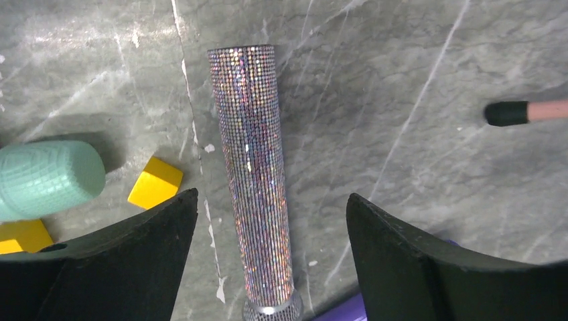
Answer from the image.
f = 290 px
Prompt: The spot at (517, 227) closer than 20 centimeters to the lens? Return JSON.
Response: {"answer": false}

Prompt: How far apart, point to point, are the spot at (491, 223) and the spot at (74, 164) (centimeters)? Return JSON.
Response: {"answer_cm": 35.5}

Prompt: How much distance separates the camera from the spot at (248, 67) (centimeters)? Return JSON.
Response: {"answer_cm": 15.9}

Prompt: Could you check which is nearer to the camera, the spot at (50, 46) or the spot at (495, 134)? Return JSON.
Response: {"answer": "spot at (50, 46)"}

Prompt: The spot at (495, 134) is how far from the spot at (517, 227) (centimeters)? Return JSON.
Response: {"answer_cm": 12.0}

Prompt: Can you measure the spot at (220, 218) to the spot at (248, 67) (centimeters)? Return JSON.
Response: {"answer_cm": 12.5}

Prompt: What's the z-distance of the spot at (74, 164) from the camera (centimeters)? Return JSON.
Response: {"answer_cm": 16.0}

